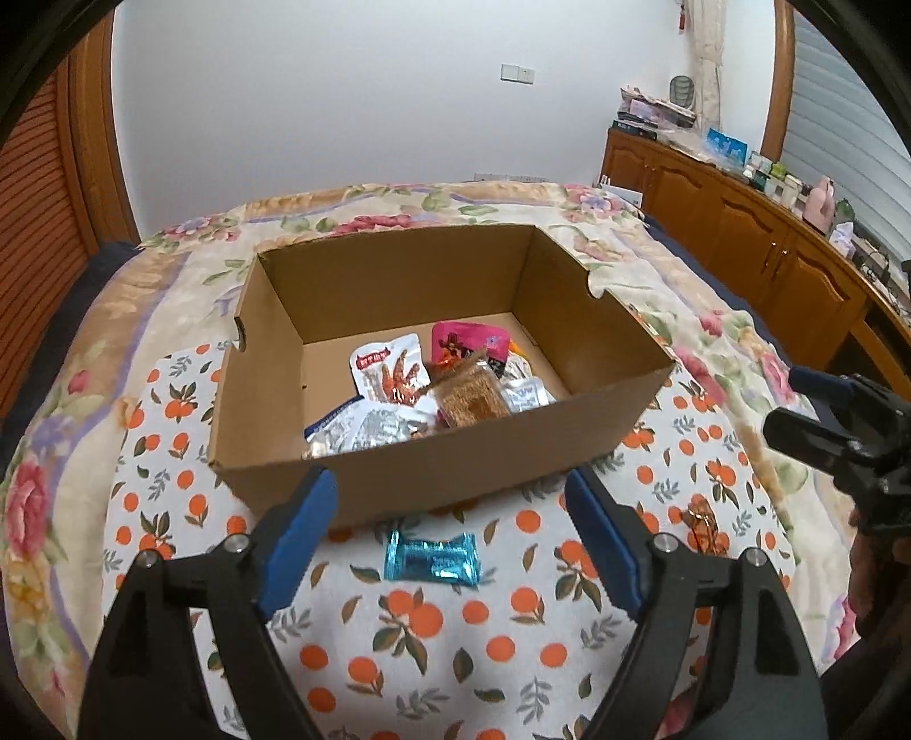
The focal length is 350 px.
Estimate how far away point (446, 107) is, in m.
1.282
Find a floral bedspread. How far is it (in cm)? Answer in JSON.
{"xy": [175, 296], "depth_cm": 46.2}
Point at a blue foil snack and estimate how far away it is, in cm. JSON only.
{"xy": [450, 561], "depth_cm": 22.6}
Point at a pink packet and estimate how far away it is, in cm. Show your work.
Location: (454, 340)
Opposite edges: (431, 340), (508, 353)
Size in pixels = √((508 − 431)² + (353 − 340)²) = 78 px
Real size ≈ 7.8 cm
Depth = focal length × real size ÷ size in pixels = 350 × 7.8 ÷ 78 = 35.0 cm
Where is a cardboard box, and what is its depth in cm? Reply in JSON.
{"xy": [317, 299], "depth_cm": 35.2}
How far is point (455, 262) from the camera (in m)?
0.376
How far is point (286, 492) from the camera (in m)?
0.174
